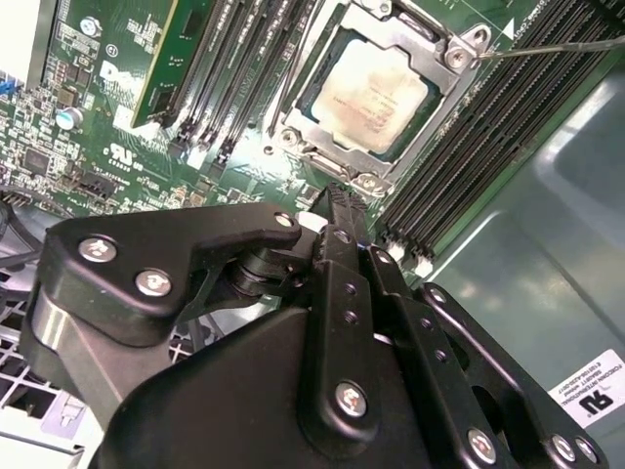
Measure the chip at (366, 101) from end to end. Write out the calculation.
Physical size ~ 4.8 cm
Edges: (340, 144), (400, 49)
Size in the image = sqrt((400 - 340)**2 + (144 - 49)**2) = 112 px
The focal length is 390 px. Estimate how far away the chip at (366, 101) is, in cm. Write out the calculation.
Distance from the camera = focal length * physical size / size in the image = 390 * 4.8 / 112 = 16.7 cm
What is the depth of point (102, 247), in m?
0.07
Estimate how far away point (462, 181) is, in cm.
20.4
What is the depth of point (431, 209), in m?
0.21
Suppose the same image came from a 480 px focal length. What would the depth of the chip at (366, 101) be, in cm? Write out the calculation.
Distance from the camera = focal length * physical size / size in the image = 480 * 4.8 / 112 = 20.6 cm
